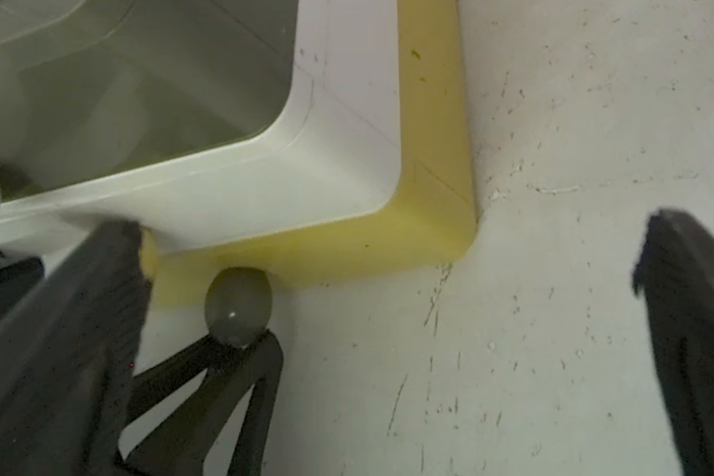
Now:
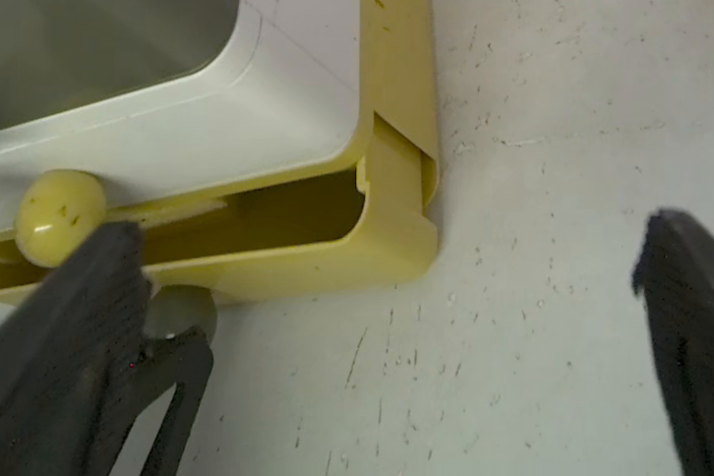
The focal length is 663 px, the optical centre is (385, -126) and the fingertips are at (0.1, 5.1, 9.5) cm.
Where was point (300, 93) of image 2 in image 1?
[348, 151]
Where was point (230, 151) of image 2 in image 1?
[281, 206]
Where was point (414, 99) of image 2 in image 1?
[450, 146]
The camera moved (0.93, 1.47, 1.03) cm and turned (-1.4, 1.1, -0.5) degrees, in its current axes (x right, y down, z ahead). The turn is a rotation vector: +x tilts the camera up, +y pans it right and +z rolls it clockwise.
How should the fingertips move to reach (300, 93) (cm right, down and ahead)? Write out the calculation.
In image 1: (348, 151)
Lens distortion: small, but non-square pixels can throw off triangulation
Depth ≈ 20.4 cm
Right of the camera ≈ -2.6 cm
Down from the camera ≈ 6.3 cm
From the fingertips = (right, down, depth) - fingertips = (-2.6, 6.3, 20.4) - (0.1, 5.1, 9.5) = (-2.7, 1.2, 10.9) cm
Between the fingers? no
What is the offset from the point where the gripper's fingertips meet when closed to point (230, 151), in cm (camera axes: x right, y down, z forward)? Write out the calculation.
In image 1: (281, 206)
Lens distortion: small, but non-square pixels can throw off triangulation
Depth ≈ 21.8 cm
Right of the camera ≈ -5.1 cm
Down from the camera ≈ 8.5 cm
From the fingertips = (right, down, depth) - fingertips = (-5.1, 8.5, 21.8) - (0.1, 5.1, 9.5) = (-5.2, 3.4, 12.3) cm
Between the fingers? no
